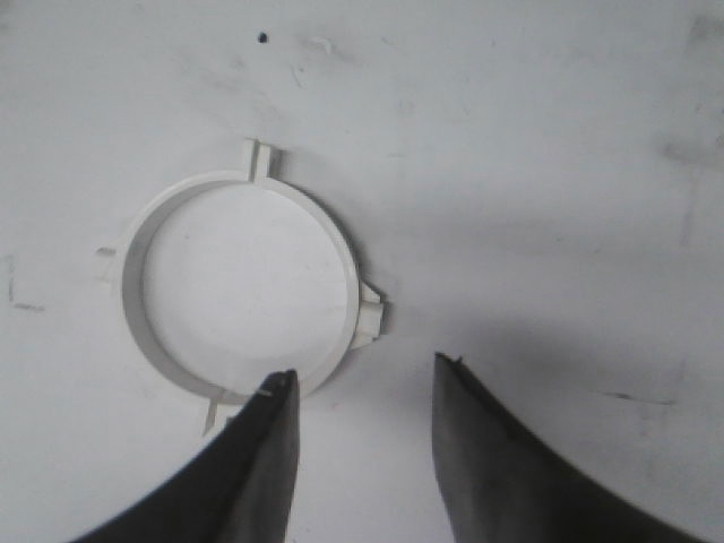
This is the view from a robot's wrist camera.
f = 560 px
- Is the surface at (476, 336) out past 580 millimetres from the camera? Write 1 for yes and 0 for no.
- 0
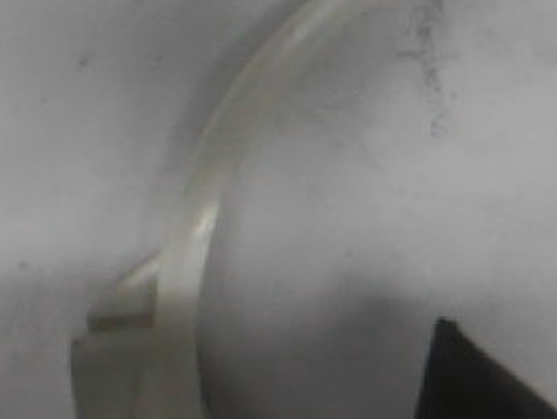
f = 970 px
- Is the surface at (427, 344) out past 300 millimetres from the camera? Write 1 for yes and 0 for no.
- 0
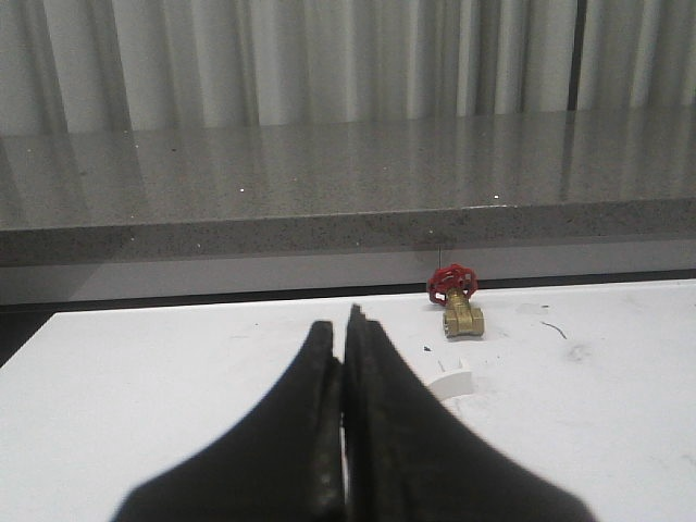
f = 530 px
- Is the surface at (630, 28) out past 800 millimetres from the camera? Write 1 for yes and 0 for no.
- 1
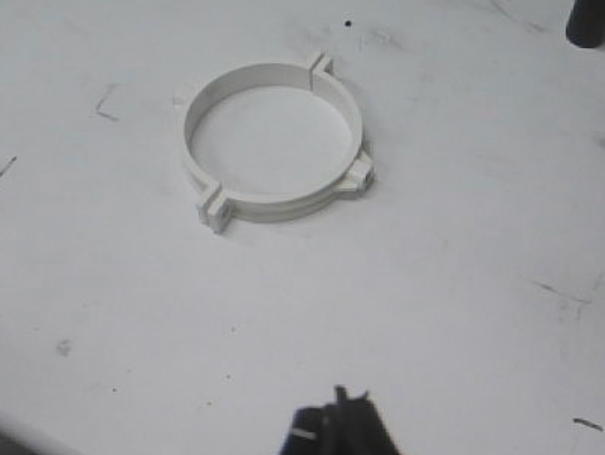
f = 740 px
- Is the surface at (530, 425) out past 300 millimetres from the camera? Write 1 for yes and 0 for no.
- 1
